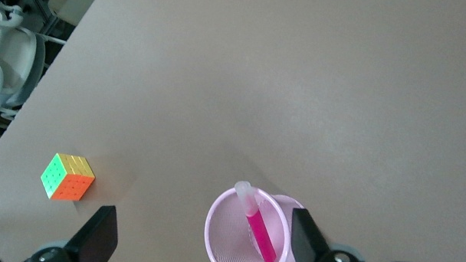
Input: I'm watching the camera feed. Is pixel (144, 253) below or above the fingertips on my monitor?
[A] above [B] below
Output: B
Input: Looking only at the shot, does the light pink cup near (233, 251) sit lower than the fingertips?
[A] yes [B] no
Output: A
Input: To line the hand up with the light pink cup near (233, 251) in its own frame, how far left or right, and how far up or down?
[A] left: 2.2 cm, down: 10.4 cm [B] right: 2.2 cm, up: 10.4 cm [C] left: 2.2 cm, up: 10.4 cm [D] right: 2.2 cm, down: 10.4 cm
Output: D
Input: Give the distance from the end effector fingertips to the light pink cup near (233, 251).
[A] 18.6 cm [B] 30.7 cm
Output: A
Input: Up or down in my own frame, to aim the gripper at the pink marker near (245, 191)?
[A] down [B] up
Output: A
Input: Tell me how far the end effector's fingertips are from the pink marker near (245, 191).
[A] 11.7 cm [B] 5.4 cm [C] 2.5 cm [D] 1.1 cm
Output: A
